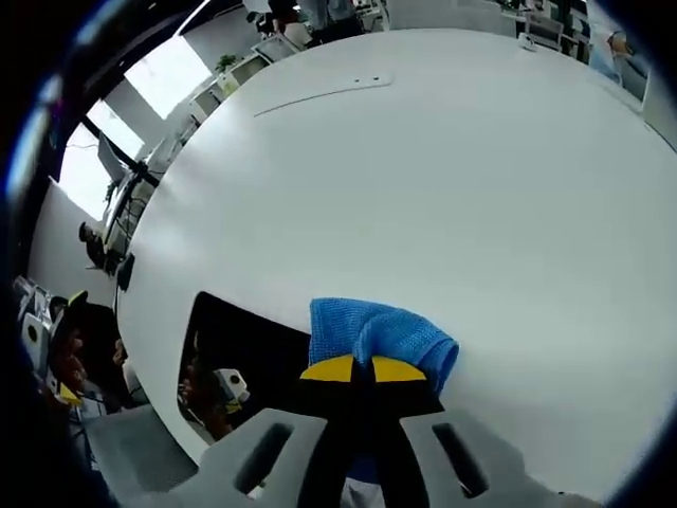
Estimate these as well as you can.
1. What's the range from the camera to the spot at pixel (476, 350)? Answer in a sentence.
The spot at pixel (476, 350) appears at a camera distance of 11.3 centimetres.
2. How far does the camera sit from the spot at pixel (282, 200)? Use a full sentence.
The distance between the camera and the spot at pixel (282, 200) comes out to 21.7 centimetres.
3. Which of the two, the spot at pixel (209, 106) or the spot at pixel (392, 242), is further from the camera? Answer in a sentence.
Seen from the camera, of the spot at pixel (209, 106) and the spot at pixel (392, 242) the further one is the spot at pixel (209, 106).
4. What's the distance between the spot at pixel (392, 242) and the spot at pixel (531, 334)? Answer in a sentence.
distance from the spot at pixel (392, 242) to the spot at pixel (531, 334) is roughly 12.1 centimetres
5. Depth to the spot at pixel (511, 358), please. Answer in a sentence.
The distance from the camera to the spot at pixel (511, 358) is 10.2 centimetres.
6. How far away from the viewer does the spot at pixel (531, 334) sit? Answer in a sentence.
The spot at pixel (531, 334) appears at a camera distance of 10.3 centimetres.
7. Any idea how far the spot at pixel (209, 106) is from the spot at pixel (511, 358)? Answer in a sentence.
The distance of the spot at pixel (209, 106) from the spot at pixel (511, 358) is about 432.4 centimetres.
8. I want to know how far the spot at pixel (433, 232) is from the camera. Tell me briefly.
The depth of the spot at pixel (433, 232) is 15.2 centimetres.
